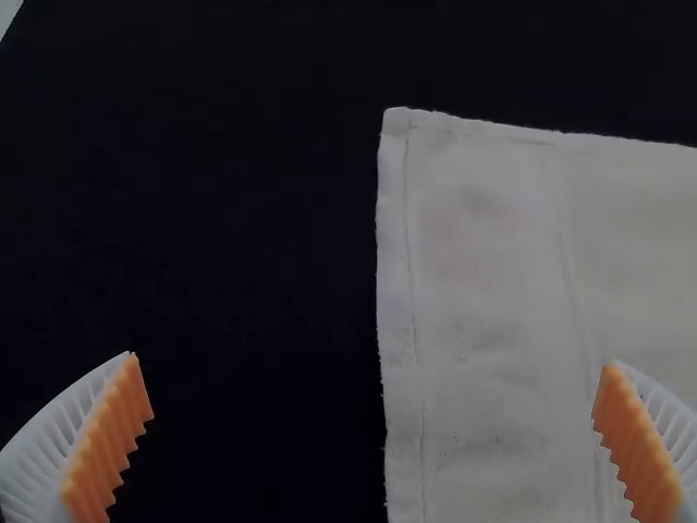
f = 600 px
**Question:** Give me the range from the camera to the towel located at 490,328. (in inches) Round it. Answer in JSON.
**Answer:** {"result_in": 9}

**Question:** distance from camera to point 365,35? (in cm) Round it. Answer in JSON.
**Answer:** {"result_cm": 31}

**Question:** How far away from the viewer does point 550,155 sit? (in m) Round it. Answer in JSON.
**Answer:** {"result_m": 0.28}

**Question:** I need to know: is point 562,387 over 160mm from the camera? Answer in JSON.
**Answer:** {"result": true}

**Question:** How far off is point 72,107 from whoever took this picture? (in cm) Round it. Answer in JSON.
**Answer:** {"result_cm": 27}

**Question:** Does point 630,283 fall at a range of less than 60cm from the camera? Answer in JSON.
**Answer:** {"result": true}

